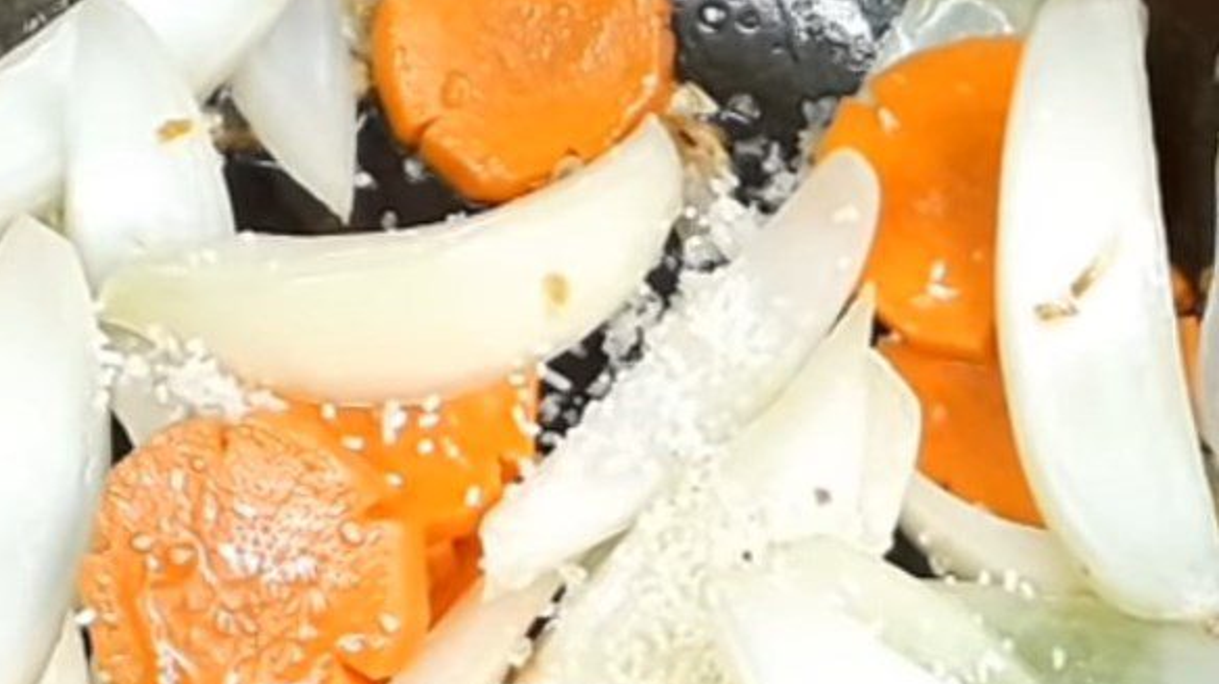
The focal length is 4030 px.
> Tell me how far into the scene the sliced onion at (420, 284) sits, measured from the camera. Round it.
45 centimeters.
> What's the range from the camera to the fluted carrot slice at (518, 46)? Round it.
48 centimeters.
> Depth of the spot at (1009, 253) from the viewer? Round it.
45 centimeters.
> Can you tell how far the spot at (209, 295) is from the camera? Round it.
45 centimeters.
